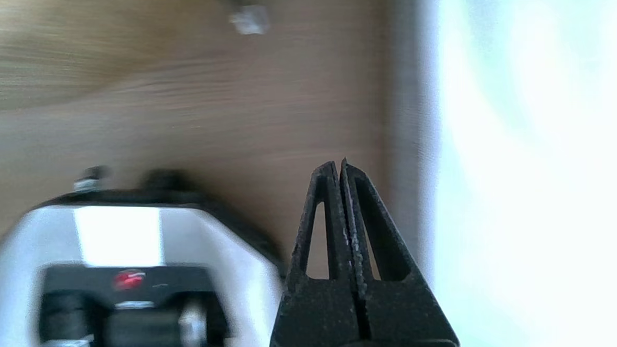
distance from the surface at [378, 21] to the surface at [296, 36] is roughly 7 inches
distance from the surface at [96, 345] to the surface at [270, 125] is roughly 21 inches
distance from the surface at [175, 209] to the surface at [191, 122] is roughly 9 inches
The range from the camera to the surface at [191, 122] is 28 inches.
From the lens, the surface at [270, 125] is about 29 inches away.
